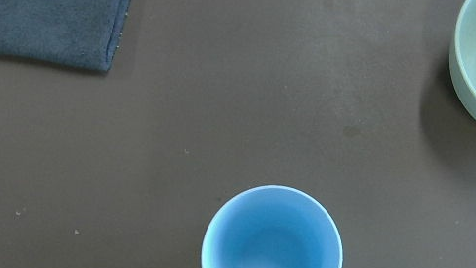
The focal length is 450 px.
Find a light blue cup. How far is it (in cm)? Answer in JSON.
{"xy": [271, 256], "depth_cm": 32.8}
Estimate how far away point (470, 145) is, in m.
0.349
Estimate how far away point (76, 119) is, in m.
0.349
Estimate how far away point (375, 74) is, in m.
0.360
